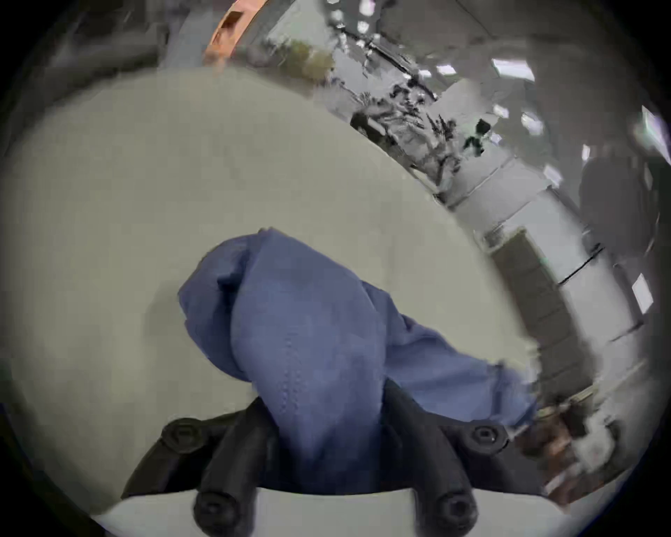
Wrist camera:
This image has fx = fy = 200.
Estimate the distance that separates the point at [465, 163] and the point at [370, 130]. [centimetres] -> 202.7 centimetres.
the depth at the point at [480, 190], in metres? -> 2.606 metres.
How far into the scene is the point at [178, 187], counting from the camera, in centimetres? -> 15.6 centimetres.
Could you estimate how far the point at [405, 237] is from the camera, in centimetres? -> 36.2 centimetres.
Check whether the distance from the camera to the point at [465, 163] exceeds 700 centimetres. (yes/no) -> No.
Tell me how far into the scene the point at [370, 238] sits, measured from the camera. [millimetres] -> 286 millimetres.
